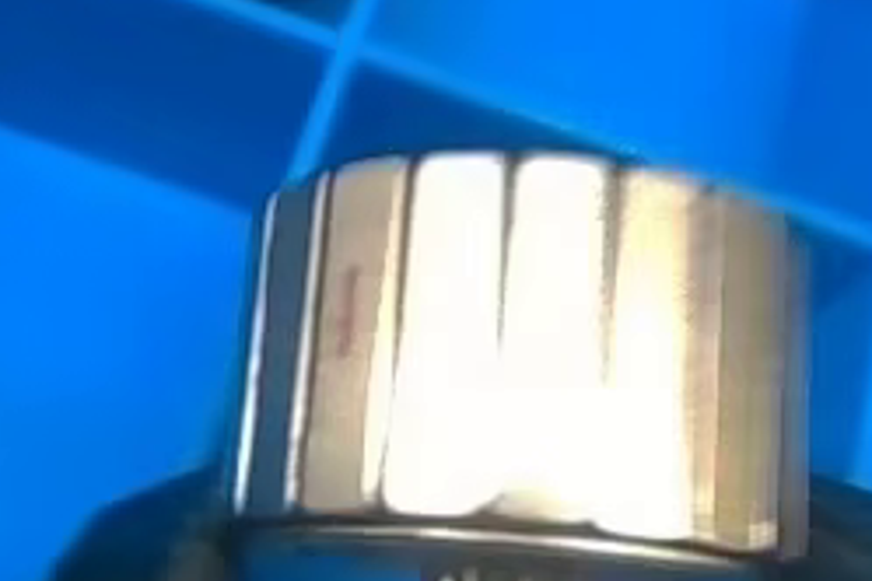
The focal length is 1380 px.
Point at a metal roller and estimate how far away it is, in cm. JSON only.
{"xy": [520, 365], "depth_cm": 8.8}
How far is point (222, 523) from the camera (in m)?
0.094
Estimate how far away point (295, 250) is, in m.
0.098
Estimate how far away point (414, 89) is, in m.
0.128
